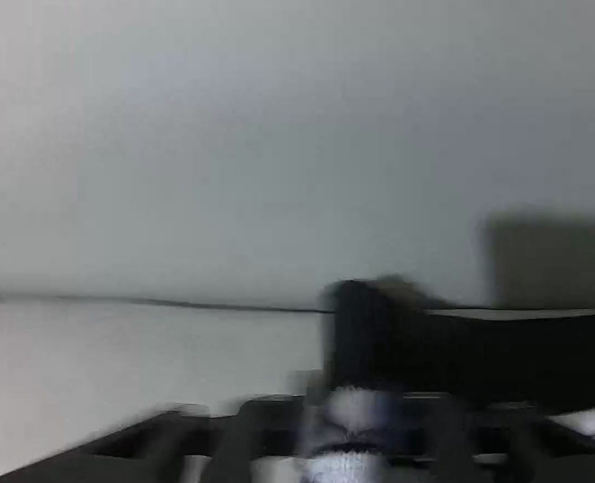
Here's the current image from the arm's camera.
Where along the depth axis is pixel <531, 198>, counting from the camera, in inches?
About 7.3 inches.
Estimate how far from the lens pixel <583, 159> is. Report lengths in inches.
6.6 inches or so.
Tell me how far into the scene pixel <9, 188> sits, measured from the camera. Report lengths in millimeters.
It's about 254 millimeters away.
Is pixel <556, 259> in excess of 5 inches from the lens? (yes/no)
yes
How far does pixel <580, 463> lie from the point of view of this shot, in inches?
Roughly 2.1 inches.
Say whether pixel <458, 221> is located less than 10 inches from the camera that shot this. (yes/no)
yes
